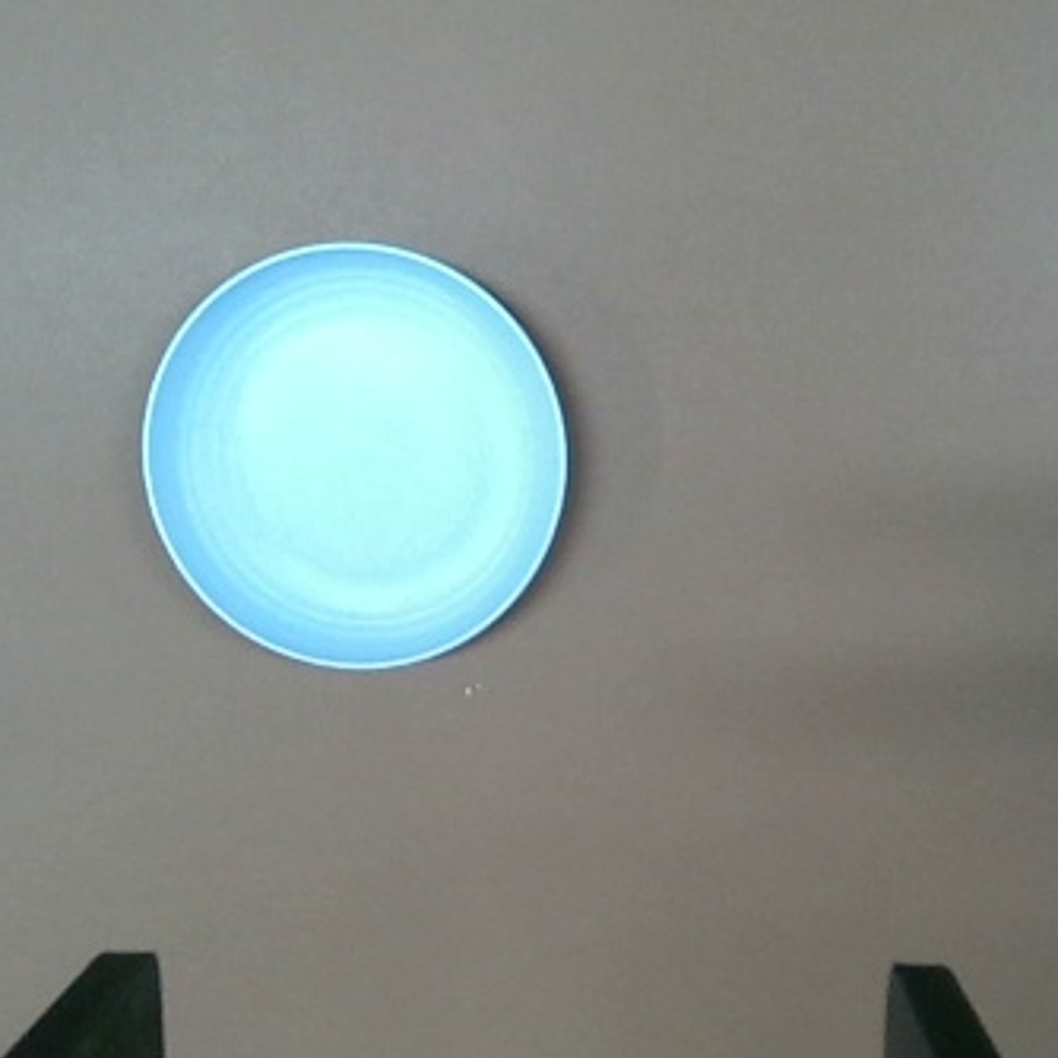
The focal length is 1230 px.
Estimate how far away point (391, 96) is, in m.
0.566
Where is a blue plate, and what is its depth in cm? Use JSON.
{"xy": [356, 422], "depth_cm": 58.4}
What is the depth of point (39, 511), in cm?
60.1
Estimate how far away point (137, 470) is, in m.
0.597
